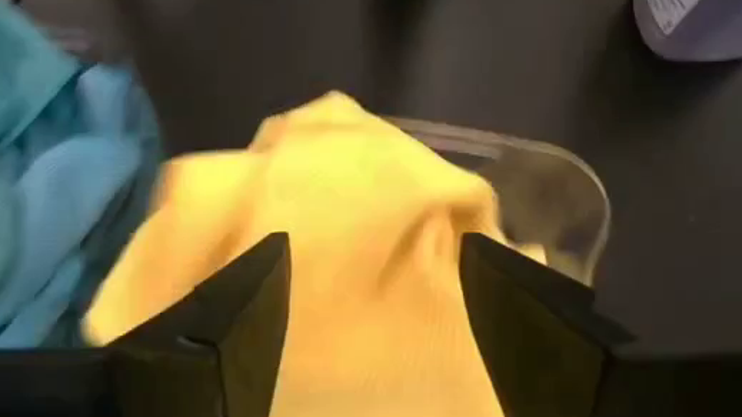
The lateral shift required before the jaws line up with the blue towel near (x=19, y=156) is 167mm to the left.
